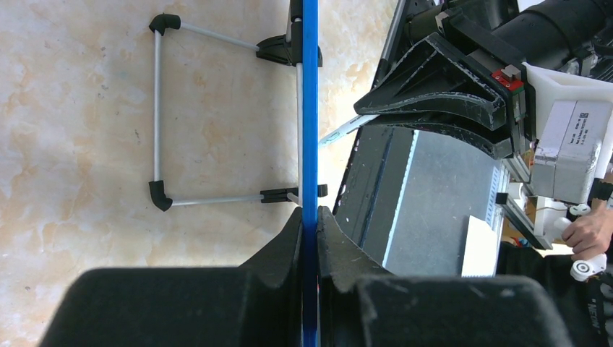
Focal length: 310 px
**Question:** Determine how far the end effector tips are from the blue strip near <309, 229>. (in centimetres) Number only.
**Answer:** 3.6

